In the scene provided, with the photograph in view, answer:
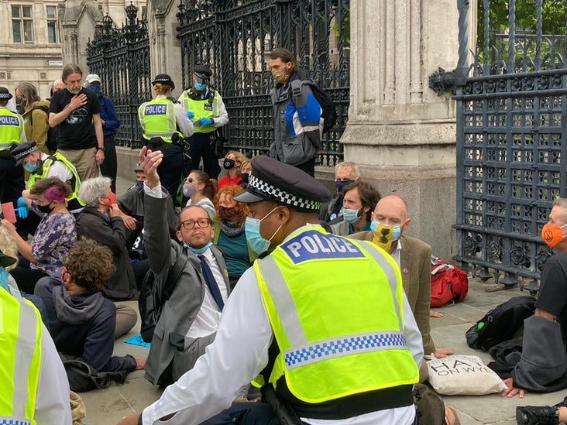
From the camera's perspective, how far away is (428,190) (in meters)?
8.14

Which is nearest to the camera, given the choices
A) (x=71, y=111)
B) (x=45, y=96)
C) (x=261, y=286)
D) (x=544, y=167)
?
(x=261, y=286)

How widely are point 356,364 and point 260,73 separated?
9.20 meters

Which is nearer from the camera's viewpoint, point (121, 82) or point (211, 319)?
point (211, 319)

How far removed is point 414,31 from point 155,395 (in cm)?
467

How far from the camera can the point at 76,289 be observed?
5598mm

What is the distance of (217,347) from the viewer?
271 centimetres

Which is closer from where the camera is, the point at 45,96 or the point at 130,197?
the point at 130,197

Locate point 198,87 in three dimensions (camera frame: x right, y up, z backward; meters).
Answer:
(-1.21, 1.79, -10.86)

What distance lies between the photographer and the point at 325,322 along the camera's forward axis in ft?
8.61

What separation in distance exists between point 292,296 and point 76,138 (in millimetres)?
9004

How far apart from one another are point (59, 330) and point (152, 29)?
1033 cm

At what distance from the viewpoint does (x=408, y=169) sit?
8.09 metres

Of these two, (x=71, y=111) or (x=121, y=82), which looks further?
(x=121, y=82)

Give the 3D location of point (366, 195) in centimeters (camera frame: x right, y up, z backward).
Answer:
(64, 13, -598)

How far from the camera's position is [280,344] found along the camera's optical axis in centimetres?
266

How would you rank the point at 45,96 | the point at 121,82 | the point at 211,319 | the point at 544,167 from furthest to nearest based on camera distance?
1. the point at 45,96
2. the point at 121,82
3. the point at 544,167
4. the point at 211,319

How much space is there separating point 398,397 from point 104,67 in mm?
17431

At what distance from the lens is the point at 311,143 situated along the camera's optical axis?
8.49 metres

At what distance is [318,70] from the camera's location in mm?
9784

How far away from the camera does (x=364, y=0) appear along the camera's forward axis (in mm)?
8344

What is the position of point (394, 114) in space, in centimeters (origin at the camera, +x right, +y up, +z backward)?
(115, 102, -811)

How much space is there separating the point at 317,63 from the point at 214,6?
3570 millimetres
